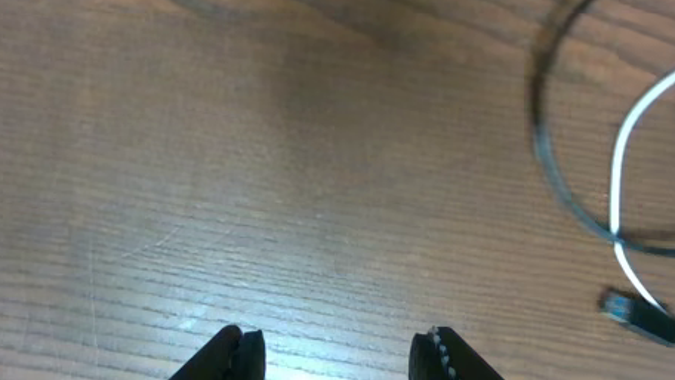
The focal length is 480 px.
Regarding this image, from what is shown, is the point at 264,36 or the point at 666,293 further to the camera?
the point at 666,293

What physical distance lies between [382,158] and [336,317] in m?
0.08

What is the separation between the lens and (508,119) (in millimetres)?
234

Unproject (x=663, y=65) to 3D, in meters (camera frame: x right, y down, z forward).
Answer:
(0.166, -0.063, 0.241)

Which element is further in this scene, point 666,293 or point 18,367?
point 666,293

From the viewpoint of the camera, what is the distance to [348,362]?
9.14 inches

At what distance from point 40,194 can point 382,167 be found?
0.16 m

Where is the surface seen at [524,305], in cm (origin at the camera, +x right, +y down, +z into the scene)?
(9.4, 5.8, 24.0)

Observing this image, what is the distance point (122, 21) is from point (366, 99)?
0.12 metres

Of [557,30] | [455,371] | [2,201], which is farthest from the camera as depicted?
[557,30]

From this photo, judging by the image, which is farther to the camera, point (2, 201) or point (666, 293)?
point (666, 293)

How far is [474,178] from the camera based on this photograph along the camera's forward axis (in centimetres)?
23.4

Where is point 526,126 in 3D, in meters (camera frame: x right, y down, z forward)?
(0.093, -0.031, 0.235)

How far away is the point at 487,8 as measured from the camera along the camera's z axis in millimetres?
231

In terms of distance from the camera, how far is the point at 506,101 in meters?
0.23

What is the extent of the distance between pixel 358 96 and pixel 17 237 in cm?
16.7

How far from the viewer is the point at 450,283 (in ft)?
0.77

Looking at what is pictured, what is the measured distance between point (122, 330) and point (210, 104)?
0.11 metres

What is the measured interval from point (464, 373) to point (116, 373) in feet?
0.66

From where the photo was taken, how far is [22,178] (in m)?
0.21

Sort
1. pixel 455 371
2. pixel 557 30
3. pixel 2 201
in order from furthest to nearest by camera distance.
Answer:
1. pixel 557 30
2. pixel 2 201
3. pixel 455 371

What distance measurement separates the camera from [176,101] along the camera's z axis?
0.716 ft

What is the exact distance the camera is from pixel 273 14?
22.1 cm
